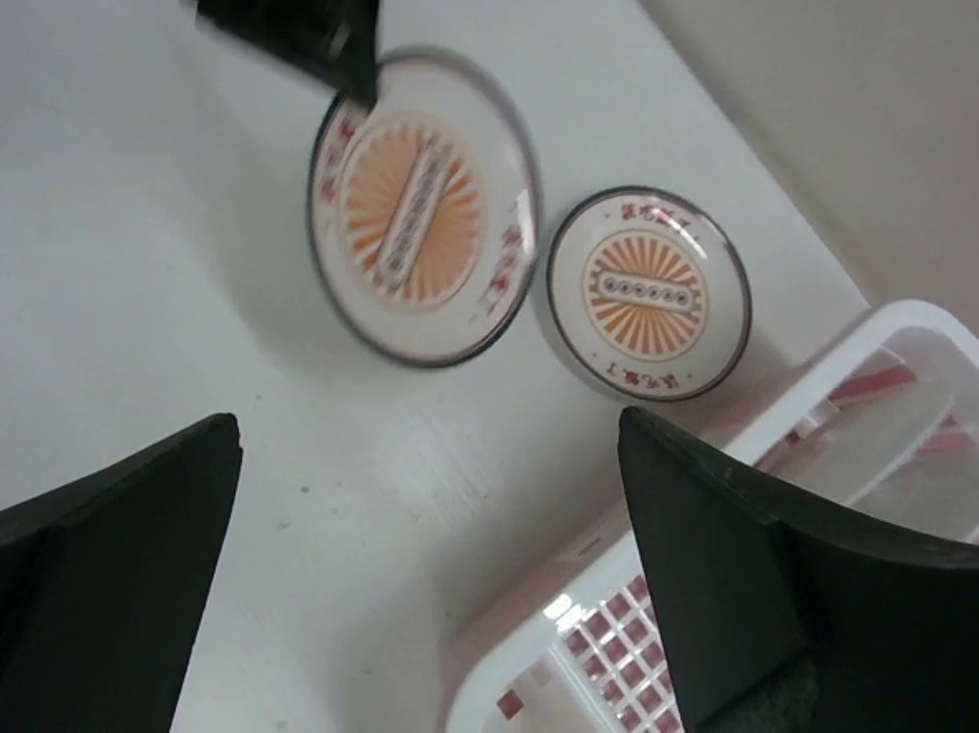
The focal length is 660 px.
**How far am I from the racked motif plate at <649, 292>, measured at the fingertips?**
41.9 centimeters

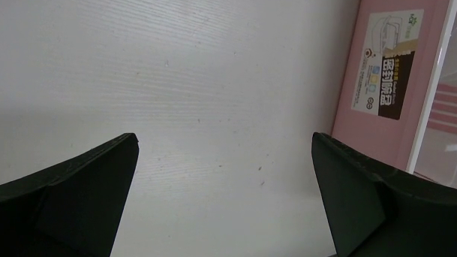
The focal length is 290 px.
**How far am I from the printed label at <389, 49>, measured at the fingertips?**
36.1 centimeters

